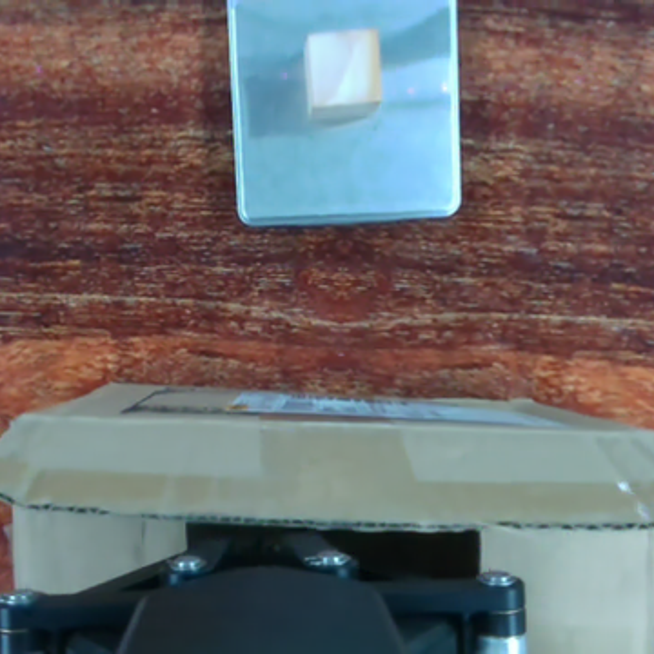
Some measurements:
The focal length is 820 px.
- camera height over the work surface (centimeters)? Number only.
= 40.7
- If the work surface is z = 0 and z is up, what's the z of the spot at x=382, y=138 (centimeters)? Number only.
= 1.5
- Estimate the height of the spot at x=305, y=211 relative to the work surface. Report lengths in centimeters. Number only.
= 1.6
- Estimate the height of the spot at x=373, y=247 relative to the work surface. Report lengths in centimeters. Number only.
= 0.0
